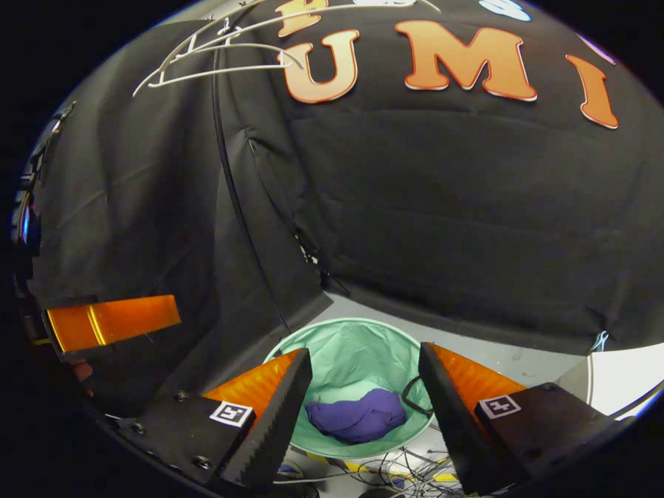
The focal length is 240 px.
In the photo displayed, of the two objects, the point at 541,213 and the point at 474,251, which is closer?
the point at 541,213

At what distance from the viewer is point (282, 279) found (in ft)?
3.798

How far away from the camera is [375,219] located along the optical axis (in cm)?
86.6

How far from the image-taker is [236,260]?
39.27 inches

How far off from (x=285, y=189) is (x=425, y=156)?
2.192 feet

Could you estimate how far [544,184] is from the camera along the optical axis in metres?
0.433

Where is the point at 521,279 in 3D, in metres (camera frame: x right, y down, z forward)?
(0.675, 0.123, 0.641)

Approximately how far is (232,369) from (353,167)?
3.871 ft

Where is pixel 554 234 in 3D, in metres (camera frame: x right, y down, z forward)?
(0.679, -0.057, 0.483)

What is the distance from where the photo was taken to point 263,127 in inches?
34.00

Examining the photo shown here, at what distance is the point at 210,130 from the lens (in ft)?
2.514

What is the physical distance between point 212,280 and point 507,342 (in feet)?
4.441

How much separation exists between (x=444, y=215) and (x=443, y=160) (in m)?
0.208

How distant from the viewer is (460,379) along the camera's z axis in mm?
88

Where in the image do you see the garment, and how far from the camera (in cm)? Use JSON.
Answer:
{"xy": [358, 417], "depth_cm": 54.1}

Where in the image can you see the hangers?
(226, 49)

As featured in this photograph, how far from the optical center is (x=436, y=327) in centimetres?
98.2

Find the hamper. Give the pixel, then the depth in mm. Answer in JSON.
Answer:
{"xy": [344, 342], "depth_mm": 579}

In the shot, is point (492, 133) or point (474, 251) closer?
point (492, 133)

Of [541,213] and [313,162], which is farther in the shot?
[313,162]
